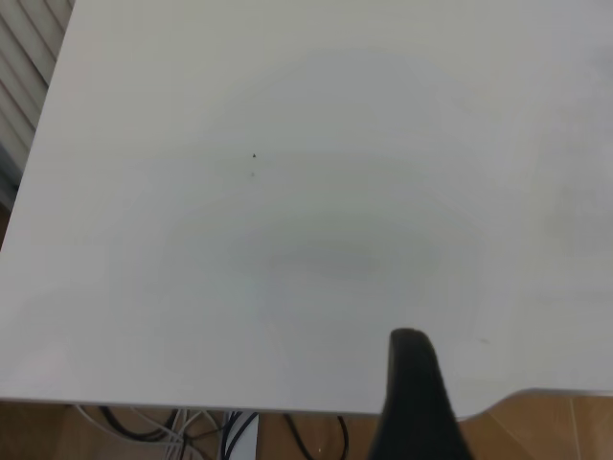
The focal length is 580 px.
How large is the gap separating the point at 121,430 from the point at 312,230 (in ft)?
3.189

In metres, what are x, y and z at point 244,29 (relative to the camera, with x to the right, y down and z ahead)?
(-0.073, -0.223, 0.633)

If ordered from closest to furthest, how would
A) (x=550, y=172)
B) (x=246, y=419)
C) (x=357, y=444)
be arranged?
(x=357, y=444) < (x=550, y=172) < (x=246, y=419)

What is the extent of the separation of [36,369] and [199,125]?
0.876 ft

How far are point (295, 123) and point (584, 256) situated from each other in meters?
0.294

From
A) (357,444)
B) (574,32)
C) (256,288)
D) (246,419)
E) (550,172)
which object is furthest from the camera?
(246,419)

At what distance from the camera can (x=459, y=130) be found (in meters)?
0.573

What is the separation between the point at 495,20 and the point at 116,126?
1.341 ft

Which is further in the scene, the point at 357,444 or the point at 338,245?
the point at 338,245

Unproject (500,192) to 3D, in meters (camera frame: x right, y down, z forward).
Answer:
(0.173, -0.042, 0.545)

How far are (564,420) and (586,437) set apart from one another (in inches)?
2.07

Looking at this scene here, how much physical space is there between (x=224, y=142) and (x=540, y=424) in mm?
1001

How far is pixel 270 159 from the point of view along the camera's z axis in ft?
1.858

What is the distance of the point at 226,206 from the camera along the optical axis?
54.7cm

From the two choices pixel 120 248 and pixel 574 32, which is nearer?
pixel 120 248

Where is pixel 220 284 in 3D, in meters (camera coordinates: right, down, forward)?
(-0.081, 0.042, 0.516)

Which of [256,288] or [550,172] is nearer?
[256,288]

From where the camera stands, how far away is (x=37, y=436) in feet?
4.269

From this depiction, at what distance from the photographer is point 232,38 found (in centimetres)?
62.8

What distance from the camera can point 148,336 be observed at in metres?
0.499

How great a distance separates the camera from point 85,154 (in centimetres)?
57.4

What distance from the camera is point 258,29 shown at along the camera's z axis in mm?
632

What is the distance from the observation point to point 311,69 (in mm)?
609
